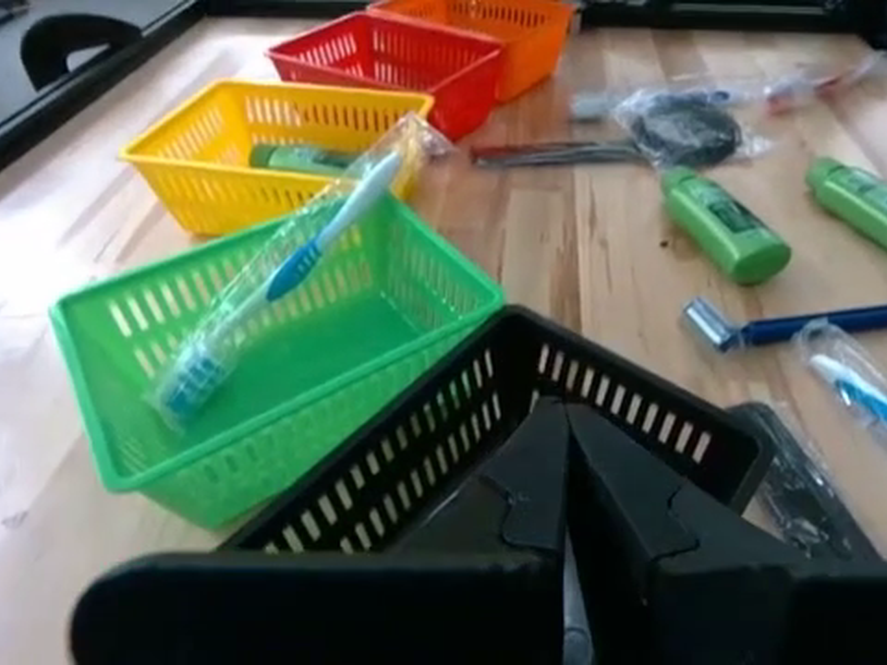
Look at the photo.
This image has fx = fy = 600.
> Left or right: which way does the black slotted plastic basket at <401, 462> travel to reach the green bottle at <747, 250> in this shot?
right
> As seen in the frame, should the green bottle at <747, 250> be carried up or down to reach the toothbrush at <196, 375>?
down
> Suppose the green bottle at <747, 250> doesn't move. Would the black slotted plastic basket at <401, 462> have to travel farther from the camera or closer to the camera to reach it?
farther
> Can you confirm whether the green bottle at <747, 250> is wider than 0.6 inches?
yes
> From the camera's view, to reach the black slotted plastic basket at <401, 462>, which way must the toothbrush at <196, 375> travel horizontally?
right
